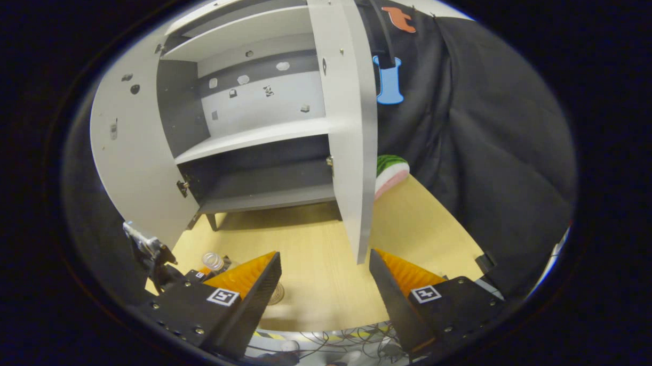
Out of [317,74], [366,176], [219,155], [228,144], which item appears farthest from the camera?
[219,155]

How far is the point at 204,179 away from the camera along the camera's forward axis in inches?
21.28

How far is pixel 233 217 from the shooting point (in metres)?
0.63

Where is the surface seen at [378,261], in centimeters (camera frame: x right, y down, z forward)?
(4.5, 7.7, 12.7)

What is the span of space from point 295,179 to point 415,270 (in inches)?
21.25

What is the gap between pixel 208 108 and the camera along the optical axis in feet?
1.66

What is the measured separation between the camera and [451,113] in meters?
0.66

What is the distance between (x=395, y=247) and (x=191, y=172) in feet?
2.31

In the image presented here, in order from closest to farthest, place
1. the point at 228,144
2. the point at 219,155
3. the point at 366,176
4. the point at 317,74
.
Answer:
the point at 366,176 → the point at 228,144 → the point at 317,74 → the point at 219,155

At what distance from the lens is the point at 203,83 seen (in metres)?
0.44

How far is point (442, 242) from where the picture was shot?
1.302 ft

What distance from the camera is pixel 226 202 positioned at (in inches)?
20.60

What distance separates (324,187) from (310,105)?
359 millimetres

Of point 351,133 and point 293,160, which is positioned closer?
point 351,133

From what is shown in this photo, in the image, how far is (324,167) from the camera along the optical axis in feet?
2.15

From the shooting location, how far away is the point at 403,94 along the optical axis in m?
0.63

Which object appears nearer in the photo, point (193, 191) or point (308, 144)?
point (193, 191)

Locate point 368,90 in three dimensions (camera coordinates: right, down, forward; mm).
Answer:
(37, -90, 124)

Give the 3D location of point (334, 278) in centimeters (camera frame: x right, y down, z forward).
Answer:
(2.2, 27.7, 37.4)

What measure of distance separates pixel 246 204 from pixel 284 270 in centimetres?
26.0

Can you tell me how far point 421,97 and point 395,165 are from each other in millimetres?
460

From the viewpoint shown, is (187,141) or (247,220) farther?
(247,220)

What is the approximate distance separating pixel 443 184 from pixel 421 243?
712 mm
